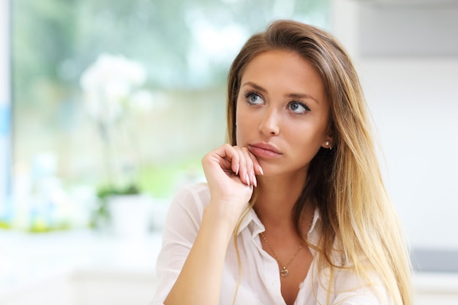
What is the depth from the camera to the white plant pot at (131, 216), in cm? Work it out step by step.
Opposite edges: (109, 214), (151, 215)
Real span across the line of sight: about 18.6 cm
Span in pixels = sqrt((151 - 109)^2 + (215 - 214)^2) = 42 px
Focal length: about 640 px
Distance = focal length * real span / span in pixels = 640 * 18.6 / 42 = 283.4 cm
